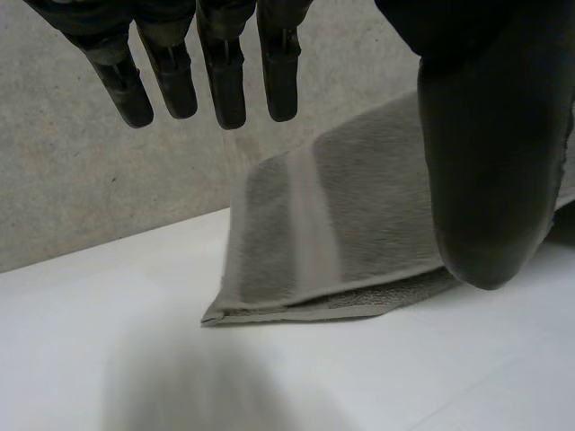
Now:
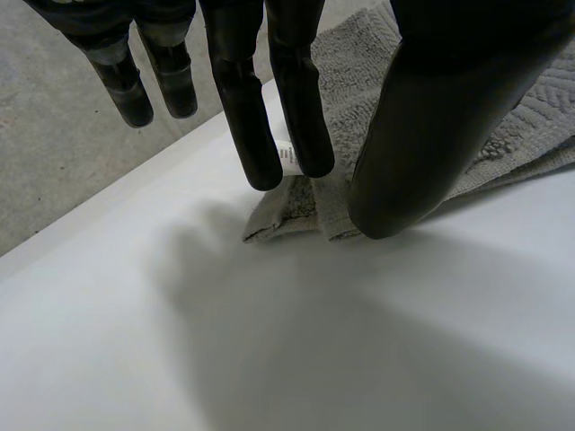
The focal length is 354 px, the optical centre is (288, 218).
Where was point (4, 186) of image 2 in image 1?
[115, 200]
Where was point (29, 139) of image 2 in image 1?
[143, 174]
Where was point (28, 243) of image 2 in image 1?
[114, 246]
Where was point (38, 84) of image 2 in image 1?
[164, 141]
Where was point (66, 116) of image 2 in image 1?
[173, 166]
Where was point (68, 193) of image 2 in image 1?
[151, 218]
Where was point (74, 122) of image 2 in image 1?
[175, 171]
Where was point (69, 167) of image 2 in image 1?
[160, 200]
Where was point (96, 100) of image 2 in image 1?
[196, 160]
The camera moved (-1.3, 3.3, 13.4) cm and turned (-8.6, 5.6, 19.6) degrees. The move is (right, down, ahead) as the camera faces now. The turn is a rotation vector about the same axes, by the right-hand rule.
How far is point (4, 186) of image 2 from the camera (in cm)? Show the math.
In image 1: (115, 200)
Lens distortion: small
Without the rotation = (115, 200) rotated by (8.6, -5.6, -19.6) degrees = (64, 214)
Shift in x = 64 - 4 = 60 px
Pixels from centre = 64 - 288 = -224 px
Depth = (focal length · move right - pixels from centre · move ahead) / shift = (354 · (-1.3) - (-224) · 13.4) / 60 = (-460.2 - (-3001.6)) / 60 = 2541.4 / 60 = 42.4 cm
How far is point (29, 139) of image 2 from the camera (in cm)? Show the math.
In image 1: (143, 174)
Lens distortion: small
Without the rotation = (143, 174) rotated by (8.6, -5.6, -19.6) degrees = (82, 178)
Shift in x = 82 - 29 = 53 px
Pixels from centre = 82 - 288 = -206 px
Depth = (focal length · move right - pixels from centre · move ahead) / shift = (354 · (-1.3) - (-206) · 13.4) / 53 = (-460.2 - (-2760.4)) / 53 = 2300.2 / 53 = 43.4 cm
